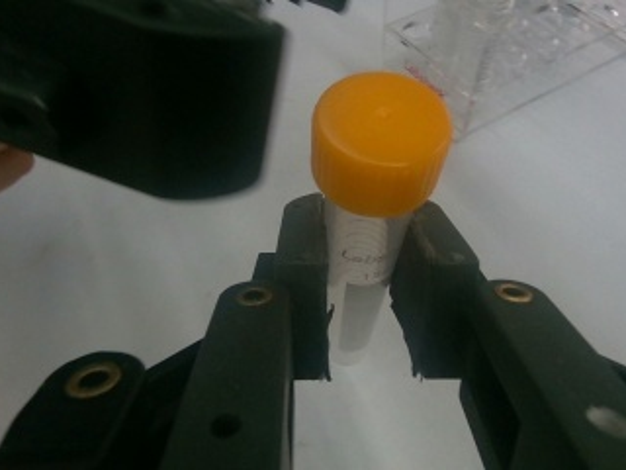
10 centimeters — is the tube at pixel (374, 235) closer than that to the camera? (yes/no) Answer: yes
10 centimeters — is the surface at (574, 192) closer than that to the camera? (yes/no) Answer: no
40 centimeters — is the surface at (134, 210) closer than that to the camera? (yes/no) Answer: yes
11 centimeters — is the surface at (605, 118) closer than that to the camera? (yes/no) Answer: no
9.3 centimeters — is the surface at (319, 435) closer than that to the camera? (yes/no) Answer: no
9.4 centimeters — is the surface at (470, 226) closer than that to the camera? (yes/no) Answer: no
